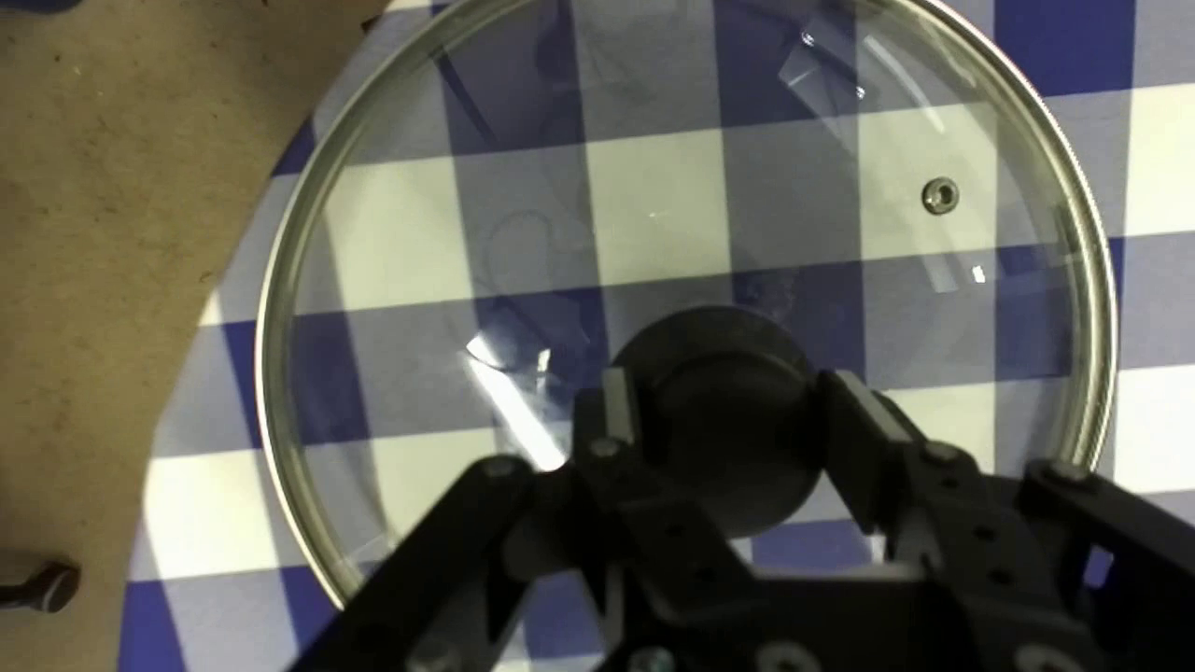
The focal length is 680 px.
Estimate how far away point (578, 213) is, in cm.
20.8
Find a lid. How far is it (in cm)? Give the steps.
Pixel: (603, 164)
Endpoints: (260, 328), (1083, 179)
Size in pixels = √((1083 − 260)² + (328 − 179)²) = 836 px
Real size ≈ 24.5 cm
Distance from the camera = focal length × real size ÷ size in pixels = 680 × 24.5 ÷ 836 = 19.9 cm
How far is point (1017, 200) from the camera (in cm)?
20.3
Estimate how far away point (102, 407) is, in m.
0.970
